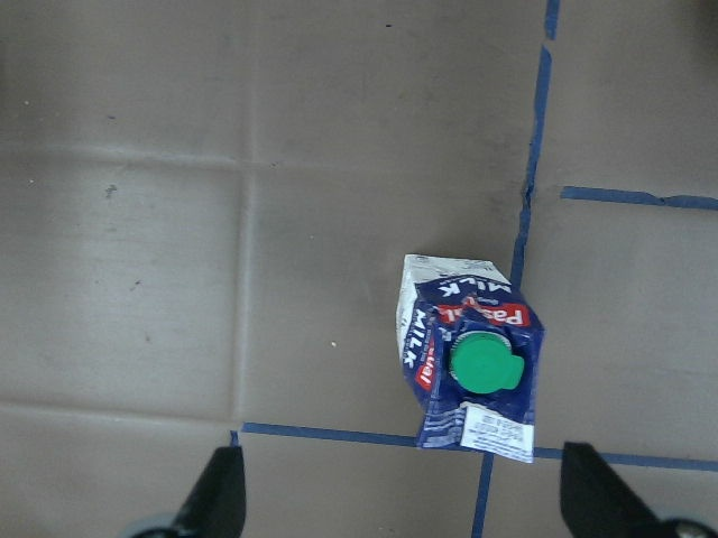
Along the line the hand is pointing, how far ahead of the fingertips does the milk seen at (471, 354) lie?
4.4 inches.
Looking down from my wrist, is the milk seen at (471, 354) off to my left? (yes/no)
No.
